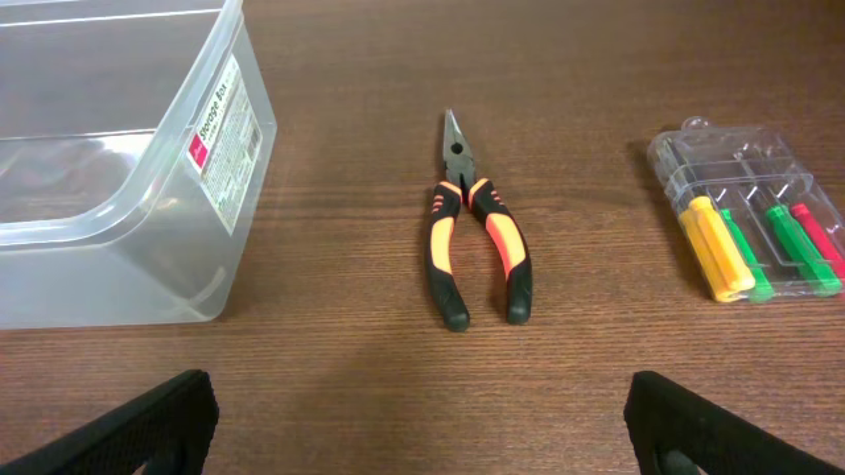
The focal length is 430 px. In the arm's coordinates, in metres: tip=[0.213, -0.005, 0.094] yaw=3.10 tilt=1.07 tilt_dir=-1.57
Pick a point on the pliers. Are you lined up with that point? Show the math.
Pliers: pixel (468, 190)
Where the gripper would land if lowered vertically: (435, 469)
Gap right in the picture ≈ 0.022 m
Gap up in the picture ≈ 0.147 m
Picture right, in the arm's axes = (cos(yaw), sin(yaw)) = (cos(3.10), sin(3.10)) = (-0.999, 0.042)
Picture up, in the arm's axes = (-sin(yaw), cos(yaw)) = (-0.042, -0.999)
Move = gap right · picture right + gap up · picture up = 0.022 · (-0.999, 0.042) + 0.147 · (-0.042, -0.999) = (-0.028, -0.146) m
New position = tip + move = (0.213, -0.005) + (-0.028, -0.146) = (0.185, -0.151) m
Distance to move = √((-0.028)² + (-0.146)²) = 0.149 m
Lined up (within 0.02 m)? 0.149 ≥ 0.02, so no
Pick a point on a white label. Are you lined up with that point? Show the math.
White label: pixel (225, 145)
Where the gripper would land if lowered vertically: (435, 469)
Gap right in the picture ≈ -0.107 m
Gap up in the picture ≈ 0.143 m
Picture right, in the arm's axes = (cos(yaw), sin(yaw)) = (cos(3.10), sin(3.10)) = (-0.999, 0.042)
Picture up, in the arm's axes = (-sin(yaw), cos(yaw)) = (-0.042, -0.999)
Move = gap right · picture right + gap up · picture up = -0.107 · (-0.999, 0.042) + 0.143 · (-0.042, -0.999) = (0.101, -0.147) m
New position = tip + move = (0.213, -0.005) + (0.101, -0.147) = (0.314, -0.152) m
Distance to move = √(0.101² + (-0.147)²) = 0.178 m
Lined up (within 0.02 m)? 0.178 ≥ 0.02, so no
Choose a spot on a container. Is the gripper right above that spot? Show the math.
Container: pixel (758, 215)
Where the gripper would land if lowered vertically: (435, 469)
Gap right in the picture ≈ 0.186 m
Gap up in the picture ≈ 0.128 m
Picture right, in the arm's axes = (cos(yaw), sin(yaw)) = (cos(3.10), sin(3.10)) = (-0.999, 0.042)
Picture up, in the arm's axes = (-sin(yaw), cos(yaw)) = (-0.042, -0.999)
Move = gap right · picture right + gap up · picture up = 0.186 · (-0.999, 0.042) + 0.128 · (-0.042, -0.999) = (-0.191, -0.120) m
New position = tip + move = (0.213, -0.005) + (-0.191, -0.120) = (0.022, -0.125) m
Distance to move = √((-0.191)² + (-0.120)²) = 0.226 m
Lined up (within 0.02 m)? 0.226 ≥ 0.02, so no
